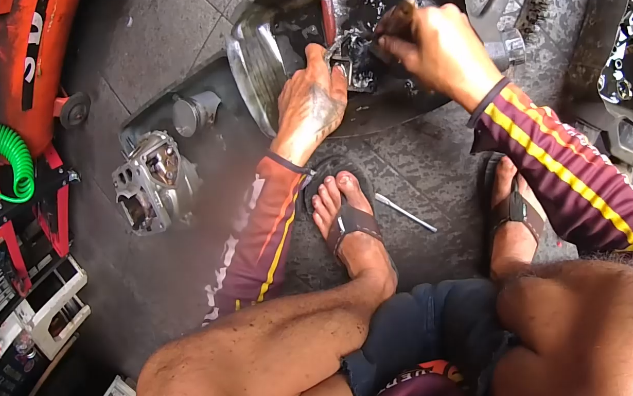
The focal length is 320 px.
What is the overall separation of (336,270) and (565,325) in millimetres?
464

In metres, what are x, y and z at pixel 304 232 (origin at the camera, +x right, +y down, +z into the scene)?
(-0.023, 0.060, 0.555)

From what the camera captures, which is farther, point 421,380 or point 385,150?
point 385,150

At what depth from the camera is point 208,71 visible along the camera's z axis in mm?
462

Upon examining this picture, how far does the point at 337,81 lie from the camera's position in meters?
0.347

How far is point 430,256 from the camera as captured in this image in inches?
19.78

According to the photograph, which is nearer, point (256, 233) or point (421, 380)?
point (421, 380)

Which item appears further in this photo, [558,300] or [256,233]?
[256,233]

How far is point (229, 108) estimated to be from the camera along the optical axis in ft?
1.605

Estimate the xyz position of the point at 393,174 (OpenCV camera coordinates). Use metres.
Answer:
(0.114, -0.035, 0.459)

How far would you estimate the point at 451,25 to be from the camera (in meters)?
0.225

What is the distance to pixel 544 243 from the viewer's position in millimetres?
432

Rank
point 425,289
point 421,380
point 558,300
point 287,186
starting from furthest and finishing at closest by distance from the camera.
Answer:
point 425,289, point 287,186, point 421,380, point 558,300

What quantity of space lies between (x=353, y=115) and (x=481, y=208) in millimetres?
237

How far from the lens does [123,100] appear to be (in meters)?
0.569

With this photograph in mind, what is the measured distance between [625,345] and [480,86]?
225 mm

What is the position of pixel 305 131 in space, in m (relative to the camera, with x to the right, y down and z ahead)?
(-0.013, -0.068, 0.326)

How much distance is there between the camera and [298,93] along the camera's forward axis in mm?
332

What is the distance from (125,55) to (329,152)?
48.0 cm

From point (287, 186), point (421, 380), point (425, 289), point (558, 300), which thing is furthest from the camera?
point (425, 289)

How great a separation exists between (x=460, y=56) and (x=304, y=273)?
18.96 inches

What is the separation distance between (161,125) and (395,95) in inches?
17.89

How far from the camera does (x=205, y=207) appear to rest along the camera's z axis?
649mm
